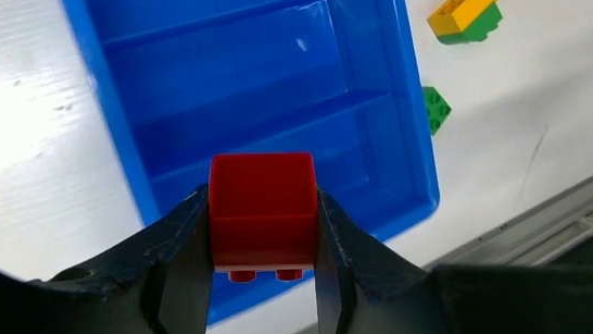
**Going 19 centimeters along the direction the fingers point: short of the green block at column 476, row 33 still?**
yes

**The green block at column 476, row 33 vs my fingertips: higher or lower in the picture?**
higher

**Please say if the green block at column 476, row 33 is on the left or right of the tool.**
right

